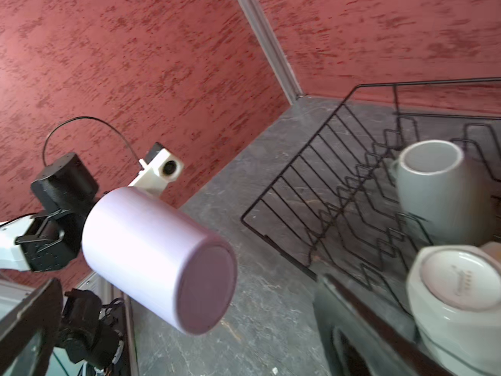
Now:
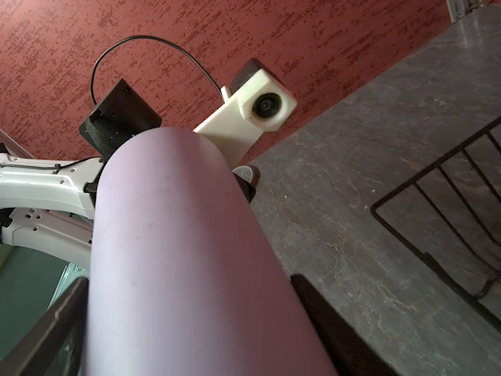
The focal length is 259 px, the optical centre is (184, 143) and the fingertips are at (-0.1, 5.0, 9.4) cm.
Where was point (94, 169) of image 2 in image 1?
[24, 225]
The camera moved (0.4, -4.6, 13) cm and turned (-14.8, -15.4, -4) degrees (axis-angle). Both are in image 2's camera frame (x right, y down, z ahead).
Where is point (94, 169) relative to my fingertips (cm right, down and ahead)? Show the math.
Same point in image 1: (24, 225)
Lens distortion: small, but non-square pixels can throw off triangulation
Depth by eye: about 32.9 cm
Right of the camera: about -11.5 cm
Down from the camera: about 3.0 cm
From the fingertips = (right, down, depth) - fingertips = (-11.5, 3.0, 32.9) - (-0.1, 5.0, 9.4) = (-11.4, -2.0, 23.5) cm
Between the fingers? no
